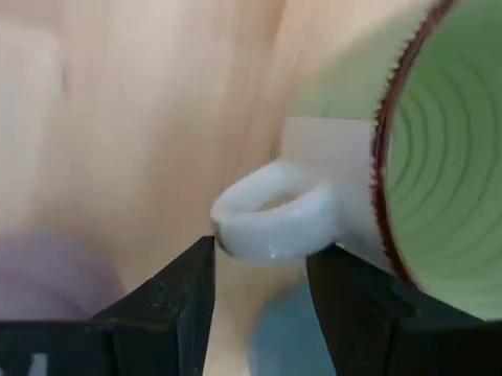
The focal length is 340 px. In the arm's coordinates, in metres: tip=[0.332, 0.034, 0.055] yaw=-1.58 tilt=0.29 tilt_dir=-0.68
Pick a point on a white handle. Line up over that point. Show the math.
White handle: at (282, 233)
Spot straight below the gripper: (229, 209)
Offset right in the image ≈ -0.003 m
Offset up in the image ≈ 0.011 m (as if seen from straight overhead; perspective puts the point's pixel below the landing spot)
Image right, in the arm's axes = (cos(yaw), sin(yaw)) = (cos(-1.58), sin(-1.58)) = (-0.009, -1.000)
Image up, in the arm's axes = (-sin(yaw), cos(yaw)) = (1.000, -0.009)
Move = offset right × image right + offset up × image up = -0.003 × (-0.009, -1.000) + 0.011 × (1.000, -0.009) = (0.011, 0.003) m
Goal = tip + move = (0.332, 0.034) + (0.011, 0.003) = (0.343, 0.037) m
Length of the move = √(0.011² + 0.003²) = 0.011 m
Lined up before moving (within 0.02 m)? 0.011 < 0.02, so yes
